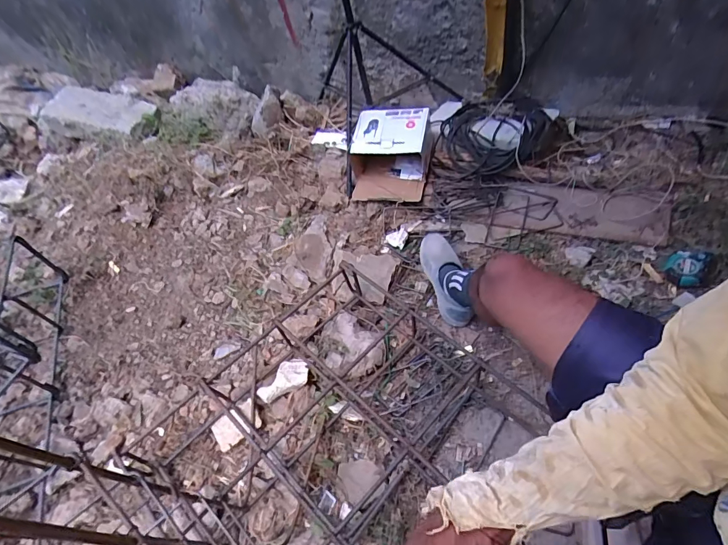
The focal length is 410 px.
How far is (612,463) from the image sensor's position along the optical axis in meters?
0.34

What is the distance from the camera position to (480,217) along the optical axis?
1187 mm

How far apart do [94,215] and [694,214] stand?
172.9cm

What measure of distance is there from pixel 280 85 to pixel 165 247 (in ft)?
2.63

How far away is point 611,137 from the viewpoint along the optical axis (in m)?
1.35

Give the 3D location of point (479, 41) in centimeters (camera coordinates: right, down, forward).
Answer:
(40.9, -81.7, 142.4)

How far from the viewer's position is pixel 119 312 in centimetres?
110.2

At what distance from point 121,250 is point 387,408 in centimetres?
90.4

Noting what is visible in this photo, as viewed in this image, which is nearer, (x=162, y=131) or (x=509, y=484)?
(x=509, y=484)

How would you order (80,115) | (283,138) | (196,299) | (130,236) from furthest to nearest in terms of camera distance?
(80,115), (283,138), (130,236), (196,299)

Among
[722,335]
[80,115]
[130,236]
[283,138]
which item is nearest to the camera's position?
[722,335]

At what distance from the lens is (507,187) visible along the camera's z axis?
1.24 meters

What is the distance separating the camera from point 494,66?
1.41 metres

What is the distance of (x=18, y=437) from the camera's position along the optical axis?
3.030 feet

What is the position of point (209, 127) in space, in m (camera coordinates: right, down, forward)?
(-0.577, -0.544, 1.536)

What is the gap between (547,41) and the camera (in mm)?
1368

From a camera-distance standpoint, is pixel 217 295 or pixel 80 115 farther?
pixel 80 115

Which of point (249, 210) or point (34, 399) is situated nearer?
point (34, 399)

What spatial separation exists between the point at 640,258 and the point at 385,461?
801 mm

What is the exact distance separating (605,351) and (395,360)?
1.761 ft

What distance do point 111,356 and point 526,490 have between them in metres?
1.02

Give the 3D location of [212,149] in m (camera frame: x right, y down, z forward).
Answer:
(-0.515, -0.419, 1.397)

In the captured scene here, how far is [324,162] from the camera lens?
1.38 m
